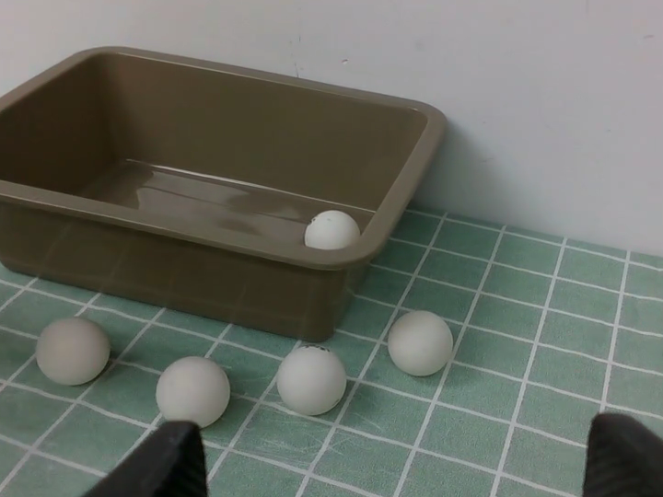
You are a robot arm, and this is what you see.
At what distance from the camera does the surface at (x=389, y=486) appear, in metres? It's 0.444 metres away.
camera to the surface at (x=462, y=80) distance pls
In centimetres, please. It's 62.0 centimetres away.
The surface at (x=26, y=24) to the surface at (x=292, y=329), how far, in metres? Looks like 0.395 metres.
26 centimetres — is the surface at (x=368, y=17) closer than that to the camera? Nope
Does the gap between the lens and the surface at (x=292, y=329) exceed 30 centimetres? Yep
